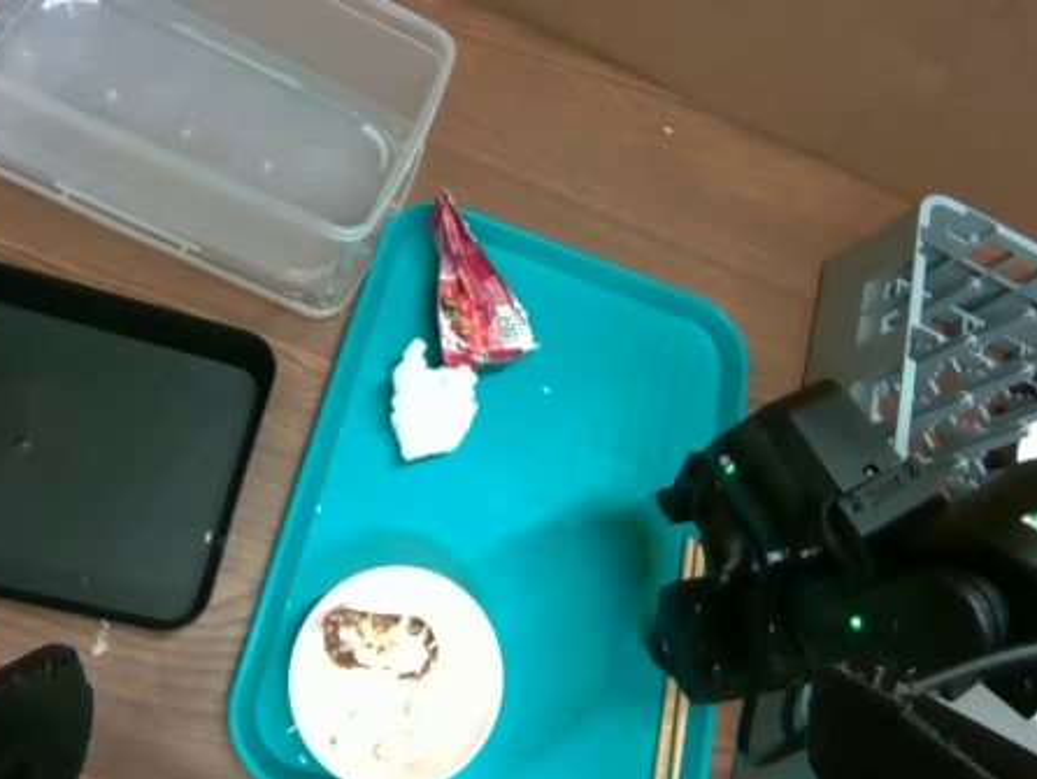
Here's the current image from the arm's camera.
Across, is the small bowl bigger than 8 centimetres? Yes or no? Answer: Yes
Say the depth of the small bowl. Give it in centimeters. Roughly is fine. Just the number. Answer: 47
